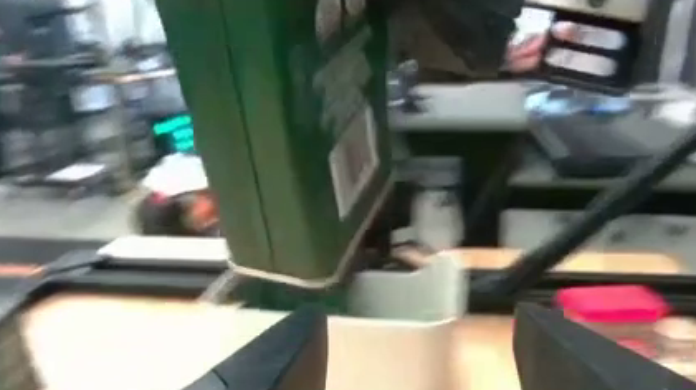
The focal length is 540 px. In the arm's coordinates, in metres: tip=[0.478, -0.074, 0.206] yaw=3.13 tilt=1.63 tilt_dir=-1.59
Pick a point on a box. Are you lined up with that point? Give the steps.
Box: pixel (270, 104)
Where the gripper would land if lowered vertically: below the image
Gap right in the image ≈ -0.029 m
Gap up in the image ≈ 0.011 m
Image right, in the arm's axes = (cos(yaw), sin(yaw)) = (cos(3.13), sin(3.13)) = (-1.000, 0.012)
Image up, in the arm's axes = (-sin(yaw), cos(yaw)) = (-0.012, -1.000)
Move = gap right · image right + gap up · image up = -0.029 · (-1.000, 0.012) + 0.011 · (-0.012, -1.000) = (0.029, -0.011) m
New position = tip + move = (0.478, -0.074) + (0.029, -0.011) = (0.507, -0.085) m
Distance to move = √(0.029² + (-0.011)²) = 0.031 m
Lined up (within 0.02 m)? 0.031 ≥ 0.02, so no
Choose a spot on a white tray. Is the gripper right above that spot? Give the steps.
White tray: pixel (399, 344)
Where the gripper would land if lowered vertically: below the image
Gap right in the image ≈ 0.008 m
Gap up in the image ≈ 0.237 m
Image right, in the arm's axes = (cos(yaw), sin(yaw)) = (cos(3.13), sin(3.13)) = (-1.000, 0.012)
Image up, in the arm's axes = (-sin(yaw), cos(yaw)) = (-0.012, -1.000)
Move = gap right · image right + gap up · image up = 0.008 · (-1.000, 0.012) + 0.237 · (-0.012, -1.000) = (-0.011, -0.237) m
New position = tip + move = (0.478, -0.074) + (-0.011, -0.237) = (0.467, -0.311) m
Distance to move = √((-0.011)² + (-0.237)²) = 0.237 m
Lined up (within 0.02 m)? 0.237 ≥ 0.02, so no
